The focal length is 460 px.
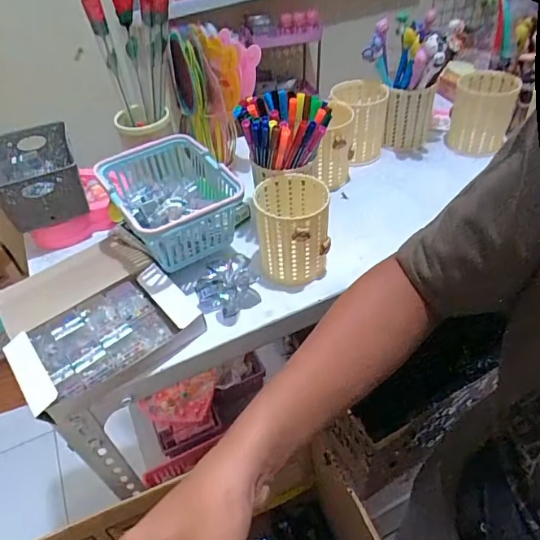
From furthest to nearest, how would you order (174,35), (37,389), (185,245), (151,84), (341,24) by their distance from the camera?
(341,24)
(151,84)
(174,35)
(185,245)
(37,389)

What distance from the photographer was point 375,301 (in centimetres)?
41.8

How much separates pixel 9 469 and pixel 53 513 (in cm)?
21.4

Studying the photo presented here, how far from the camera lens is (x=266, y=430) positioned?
13.30 inches

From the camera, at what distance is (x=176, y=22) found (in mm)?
1765

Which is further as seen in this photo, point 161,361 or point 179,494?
point 161,361

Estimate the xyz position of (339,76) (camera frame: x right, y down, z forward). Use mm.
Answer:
(344, -959, 2261)

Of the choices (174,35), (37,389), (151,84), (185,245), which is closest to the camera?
(37,389)

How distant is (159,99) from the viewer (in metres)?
0.706

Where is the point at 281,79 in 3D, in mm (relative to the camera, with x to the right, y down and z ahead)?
(54, -866, 2076)

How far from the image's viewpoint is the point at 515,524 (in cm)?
43.2

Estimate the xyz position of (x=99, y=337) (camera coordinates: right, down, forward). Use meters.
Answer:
(-0.179, 0.071, 0.480)

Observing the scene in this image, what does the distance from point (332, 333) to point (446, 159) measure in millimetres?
436

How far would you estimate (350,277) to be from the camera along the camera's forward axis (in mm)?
547

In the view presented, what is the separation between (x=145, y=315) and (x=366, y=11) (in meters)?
2.141

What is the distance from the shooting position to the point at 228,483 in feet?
1.034

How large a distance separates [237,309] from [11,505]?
152.7cm

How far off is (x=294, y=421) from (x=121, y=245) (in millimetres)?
368

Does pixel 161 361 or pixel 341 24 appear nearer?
pixel 161 361

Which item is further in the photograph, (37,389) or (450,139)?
(450,139)

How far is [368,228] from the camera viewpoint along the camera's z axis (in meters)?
0.594

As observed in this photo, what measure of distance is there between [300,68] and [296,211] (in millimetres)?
1795

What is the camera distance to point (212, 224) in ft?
1.692
